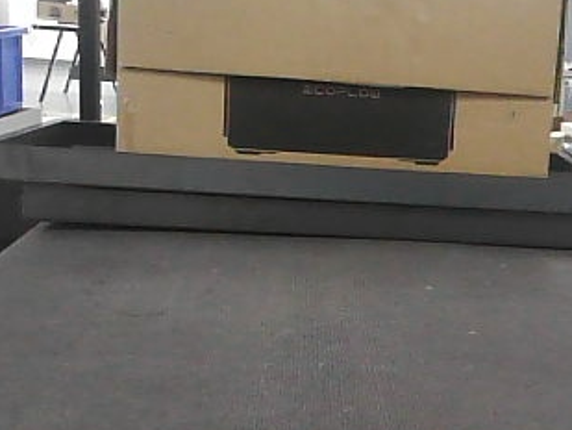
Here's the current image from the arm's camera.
Operator: ok so the spot at pixel (404, 28) and the spot at pixel (69, 286), which one is further away from the camera in this shot
Robot: The spot at pixel (404, 28)
Operator: Range to the spot at pixel (263, 416)?
Robot: 0.542 meters
Operator: In this photo, does the spot at pixel (71, 199) lie less than 2 meters from the point the shot was taken from? (yes/no)
Robot: Yes
Operator: distance camera the spot at pixel (547, 125)
Robot: 0.984 meters
Operator: What is the Euclidean distance between the spot at pixel (404, 264) and the spot at pixel (69, 286)?
Robot: 0.309 meters
Operator: In the actual world, the spot at pixel (4, 173) is how far from the spot at pixel (404, 28)?
Robot: 0.426 meters
